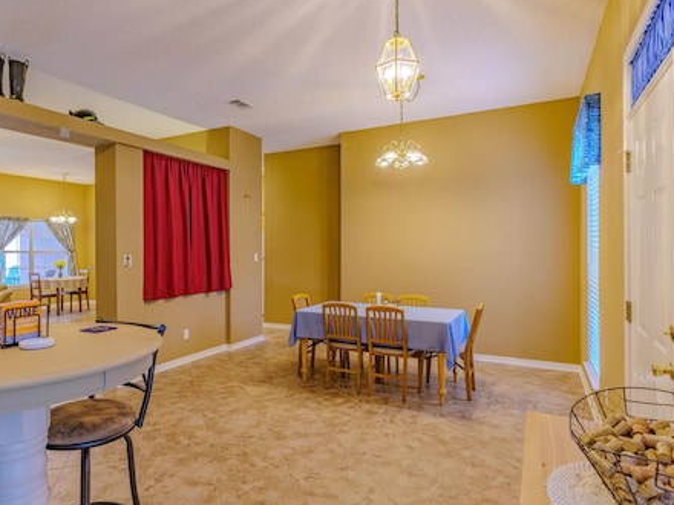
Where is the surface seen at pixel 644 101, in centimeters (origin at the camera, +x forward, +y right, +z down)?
(215, 136, -68)

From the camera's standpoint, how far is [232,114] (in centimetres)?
512

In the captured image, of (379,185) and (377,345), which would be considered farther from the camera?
(379,185)

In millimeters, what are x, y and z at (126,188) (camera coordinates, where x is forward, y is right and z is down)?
(4313, -2162, -653)

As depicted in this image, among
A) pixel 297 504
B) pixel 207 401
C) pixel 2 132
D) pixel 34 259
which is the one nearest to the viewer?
pixel 297 504

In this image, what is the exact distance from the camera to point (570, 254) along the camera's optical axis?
5.14 meters

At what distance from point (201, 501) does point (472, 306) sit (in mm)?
4033

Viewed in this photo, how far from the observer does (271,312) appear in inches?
288

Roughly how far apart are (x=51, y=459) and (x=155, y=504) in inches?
39.2

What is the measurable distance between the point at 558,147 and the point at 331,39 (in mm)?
3072

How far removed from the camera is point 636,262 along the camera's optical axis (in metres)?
2.33

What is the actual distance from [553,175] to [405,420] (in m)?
3.27

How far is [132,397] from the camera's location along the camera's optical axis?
13.0ft

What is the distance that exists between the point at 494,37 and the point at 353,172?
114 inches

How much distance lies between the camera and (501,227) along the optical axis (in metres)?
5.41

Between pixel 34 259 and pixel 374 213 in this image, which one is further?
pixel 34 259

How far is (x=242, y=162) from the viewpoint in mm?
5980

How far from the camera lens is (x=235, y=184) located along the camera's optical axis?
19.3ft

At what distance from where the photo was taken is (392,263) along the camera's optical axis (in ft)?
19.5

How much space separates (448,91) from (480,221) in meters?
1.63

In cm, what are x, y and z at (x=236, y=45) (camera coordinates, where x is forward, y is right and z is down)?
(338, -80, -163)

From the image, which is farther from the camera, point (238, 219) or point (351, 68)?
point (238, 219)

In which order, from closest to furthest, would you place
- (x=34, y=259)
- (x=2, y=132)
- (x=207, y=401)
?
1. (x=207, y=401)
2. (x=2, y=132)
3. (x=34, y=259)
